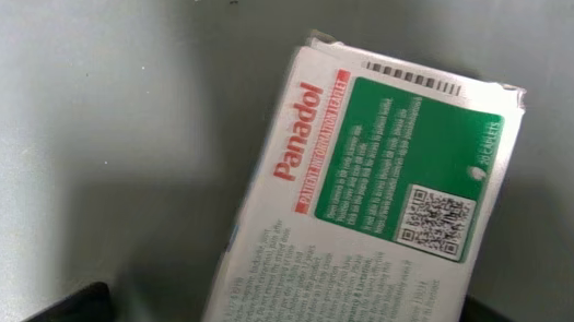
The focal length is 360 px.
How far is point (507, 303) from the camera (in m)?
0.090
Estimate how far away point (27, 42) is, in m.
0.103
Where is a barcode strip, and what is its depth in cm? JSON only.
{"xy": [412, 80], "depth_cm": 7.7}
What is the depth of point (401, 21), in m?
0.099
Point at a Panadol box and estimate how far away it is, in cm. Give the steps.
Position in the image: (352, 231)
Opposite edges: (247, 197), (472, 267)
Span in the image = √((472 - 247)² + (267 - 197)²) = 236 px
True span ≈ 5.0 cm
Distance = focal length × true span / span in the image = 360 × 5.0 / 236 = 7.6 cm
